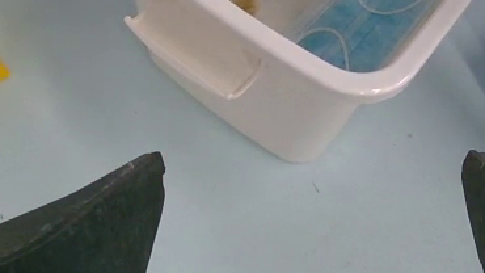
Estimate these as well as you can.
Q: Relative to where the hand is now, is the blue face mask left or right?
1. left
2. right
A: 2
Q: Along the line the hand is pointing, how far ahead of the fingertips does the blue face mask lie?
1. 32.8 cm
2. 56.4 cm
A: 1
